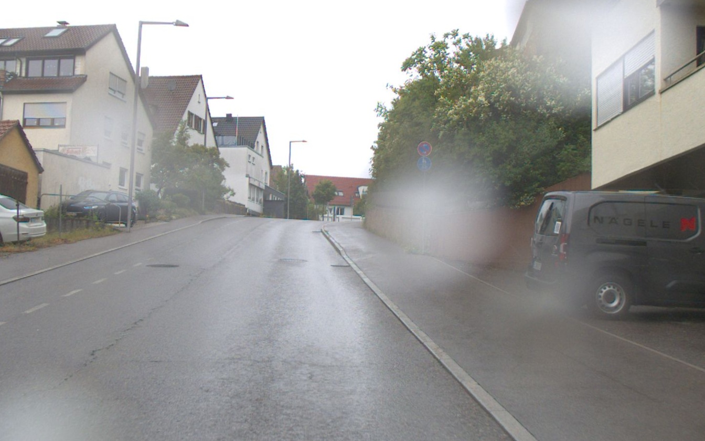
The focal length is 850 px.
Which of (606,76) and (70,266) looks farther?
(606,76)

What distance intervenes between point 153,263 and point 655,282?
37.9 feet

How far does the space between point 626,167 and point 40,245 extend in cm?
1566

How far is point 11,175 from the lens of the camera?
3082 centimetres

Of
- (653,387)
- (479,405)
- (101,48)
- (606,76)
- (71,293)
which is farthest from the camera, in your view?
(101,48)

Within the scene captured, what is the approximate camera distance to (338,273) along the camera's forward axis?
18755mm

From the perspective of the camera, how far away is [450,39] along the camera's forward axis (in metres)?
28.0

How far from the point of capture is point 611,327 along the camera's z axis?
10.8 m

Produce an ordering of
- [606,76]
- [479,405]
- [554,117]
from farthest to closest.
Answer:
1. [554,117]
2. [606,76]
3. [479,405]

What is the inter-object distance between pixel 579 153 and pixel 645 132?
7.51 m

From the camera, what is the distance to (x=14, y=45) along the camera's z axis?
49.8 m

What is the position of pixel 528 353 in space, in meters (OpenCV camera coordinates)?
(1.77, 1.27, 8.66)

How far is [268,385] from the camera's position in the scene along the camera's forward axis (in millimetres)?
7120

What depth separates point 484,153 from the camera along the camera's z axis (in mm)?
24903

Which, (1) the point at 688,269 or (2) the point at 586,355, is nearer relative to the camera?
(2) the point at 586,355

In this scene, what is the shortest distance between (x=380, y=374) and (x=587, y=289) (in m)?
5.66

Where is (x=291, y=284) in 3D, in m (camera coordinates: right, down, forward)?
(-1.15, 1.15, 15.95)

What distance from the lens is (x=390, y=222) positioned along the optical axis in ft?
116

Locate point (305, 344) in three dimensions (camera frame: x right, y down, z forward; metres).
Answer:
(-0.51, 1.29, 9.26)

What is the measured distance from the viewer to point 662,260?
41.5 feet

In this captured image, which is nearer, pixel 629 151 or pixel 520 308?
pixel 520 308

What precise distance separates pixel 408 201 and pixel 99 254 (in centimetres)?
1293

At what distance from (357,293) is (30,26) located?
1764 inches
